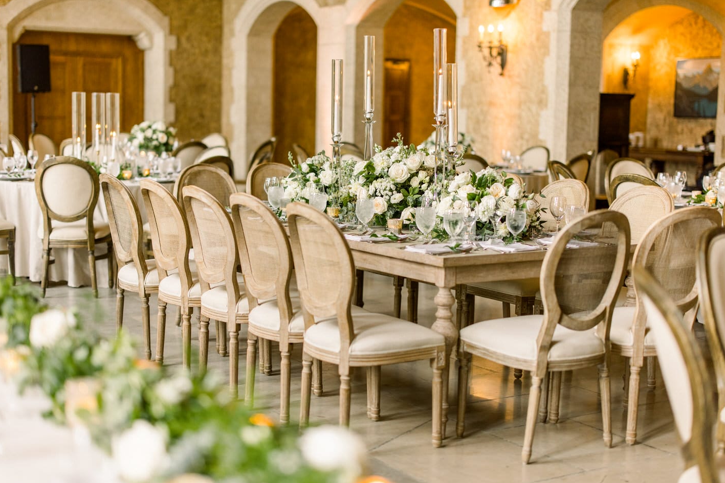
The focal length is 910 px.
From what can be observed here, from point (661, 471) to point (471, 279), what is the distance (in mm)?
977

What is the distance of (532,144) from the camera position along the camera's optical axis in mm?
9620

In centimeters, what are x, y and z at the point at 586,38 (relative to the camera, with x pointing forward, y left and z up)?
(906, -223, 202)

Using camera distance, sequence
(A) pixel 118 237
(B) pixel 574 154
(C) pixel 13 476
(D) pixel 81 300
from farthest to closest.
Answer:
(B) pixel 574 154 > (D) pixel 81 300 > (A) pixel 118 237 > (C) pixel 13 476

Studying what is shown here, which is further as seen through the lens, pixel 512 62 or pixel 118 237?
pixel 512 62

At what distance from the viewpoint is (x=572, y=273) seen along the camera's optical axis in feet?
11.0

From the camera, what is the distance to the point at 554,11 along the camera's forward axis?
9.05 meters

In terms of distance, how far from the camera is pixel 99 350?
1.66m

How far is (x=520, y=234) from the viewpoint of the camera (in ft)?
13.3

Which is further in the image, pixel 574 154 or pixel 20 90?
pixel 20 90

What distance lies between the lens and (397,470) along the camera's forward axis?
3255mm

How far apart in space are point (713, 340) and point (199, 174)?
11.7 feet

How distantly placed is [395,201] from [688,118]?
11341mm

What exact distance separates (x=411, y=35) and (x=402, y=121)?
4.86ft

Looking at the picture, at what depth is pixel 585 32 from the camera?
9.04 m

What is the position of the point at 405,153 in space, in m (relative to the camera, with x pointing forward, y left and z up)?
(4.41, -0.21, 0.43)

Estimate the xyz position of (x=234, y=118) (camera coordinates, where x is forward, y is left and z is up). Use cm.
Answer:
(1382, 195, 187)

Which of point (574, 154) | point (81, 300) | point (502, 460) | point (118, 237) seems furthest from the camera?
point (574, 154)

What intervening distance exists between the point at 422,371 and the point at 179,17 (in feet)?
33.1

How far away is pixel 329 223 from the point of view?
3.24m

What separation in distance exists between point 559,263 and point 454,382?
1.32 m

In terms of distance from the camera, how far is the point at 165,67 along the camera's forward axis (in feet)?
43.8

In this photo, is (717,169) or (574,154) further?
(574,154)
